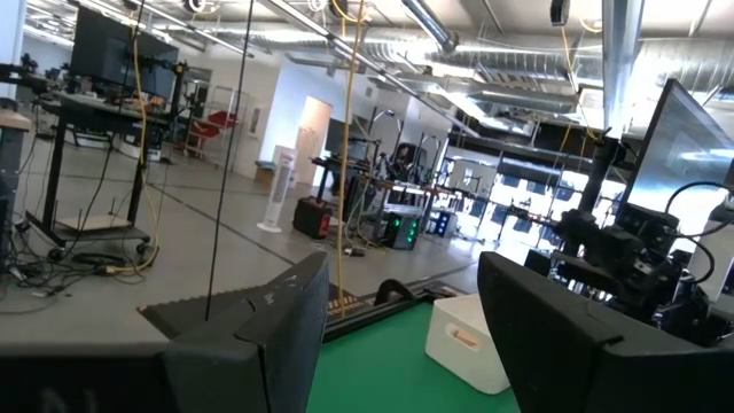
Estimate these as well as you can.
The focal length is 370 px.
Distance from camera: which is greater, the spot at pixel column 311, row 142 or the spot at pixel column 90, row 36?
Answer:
spot at pixel column 311, row 142
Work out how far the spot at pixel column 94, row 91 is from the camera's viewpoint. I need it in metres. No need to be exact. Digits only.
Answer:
2.2
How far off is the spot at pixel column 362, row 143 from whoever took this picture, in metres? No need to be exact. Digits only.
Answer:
4.5
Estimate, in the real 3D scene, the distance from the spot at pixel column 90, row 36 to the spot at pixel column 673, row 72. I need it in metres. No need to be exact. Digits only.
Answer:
4.5
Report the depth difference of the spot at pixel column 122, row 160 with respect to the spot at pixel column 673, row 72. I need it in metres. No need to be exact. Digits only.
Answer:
1.4
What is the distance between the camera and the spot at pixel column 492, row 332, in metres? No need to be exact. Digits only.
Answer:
0.1
